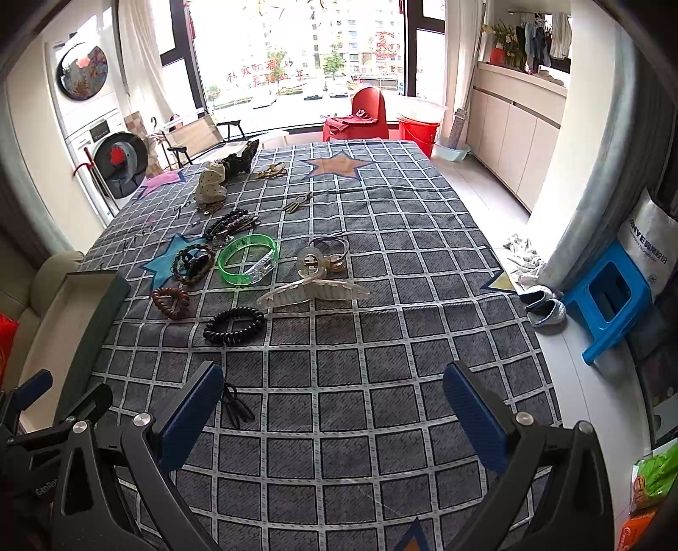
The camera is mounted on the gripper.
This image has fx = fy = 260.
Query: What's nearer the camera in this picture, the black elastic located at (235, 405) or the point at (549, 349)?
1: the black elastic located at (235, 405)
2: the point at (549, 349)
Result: 1
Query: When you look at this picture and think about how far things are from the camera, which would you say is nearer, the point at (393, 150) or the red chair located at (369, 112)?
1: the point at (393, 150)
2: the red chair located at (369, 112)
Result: 1
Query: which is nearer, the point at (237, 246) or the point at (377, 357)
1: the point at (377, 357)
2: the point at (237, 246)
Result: 1
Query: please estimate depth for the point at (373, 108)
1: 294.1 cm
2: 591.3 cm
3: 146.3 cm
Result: 3
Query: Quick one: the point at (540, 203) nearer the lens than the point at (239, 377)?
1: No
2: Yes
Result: 1
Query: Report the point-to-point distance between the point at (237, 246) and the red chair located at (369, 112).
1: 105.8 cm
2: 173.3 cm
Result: 2
